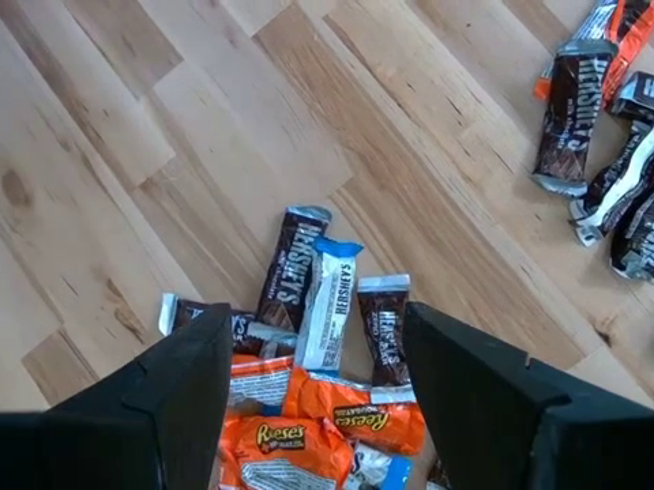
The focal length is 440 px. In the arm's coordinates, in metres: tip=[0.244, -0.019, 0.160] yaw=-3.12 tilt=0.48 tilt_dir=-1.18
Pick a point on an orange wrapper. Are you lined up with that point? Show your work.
Orange wrapper: at (387, 423)
Going straight down, the gripper lands at: (349, 300)
Gap right in the image ≈ 0.022 m
Gap up in the image ≈ -0.072 m
Image right, in the arm's axes = (cos(yaw), sin(yaw)) = (cos(-3.12), sin(-3.12)) = (-1.000, -0.022)
Image up, in the arm's axes = (-sin(yaw), cos(yaw)) = (0.022, -1.000)
Move = gap right × image right + gap up × image up = 0.022 × (-1.000, -0.022) + (-0.072) × (0.022, -1.000) = (-0.024, 0.072) m
New position = tip + move = (0.244, -0.019) + (-0.024, 0.072) = (0.220, 0.053) m
Length of the move = √((-0.024)² + 0.072²) = 0.076 m
Lined up (within 0.02 m)? 0.076 ≥ 0.02, so no
